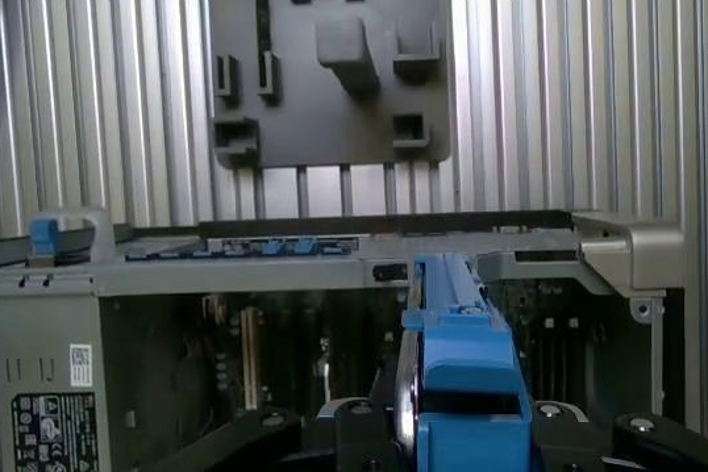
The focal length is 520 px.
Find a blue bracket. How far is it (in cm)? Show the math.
Location: (473, 447)
Edge pixels: (422, 387), (522, 379)
Apparent span = √((522 − 422)² + (387 − 379)²) = 100 px
Physical span ≈ 2.0 cm
Depth = focal length × physical span ÷ apparent span = 520 × 2.0 ÷ 100 = 10.4 cm
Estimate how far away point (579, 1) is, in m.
0.451
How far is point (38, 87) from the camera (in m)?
0.458
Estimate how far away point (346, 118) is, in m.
0.452
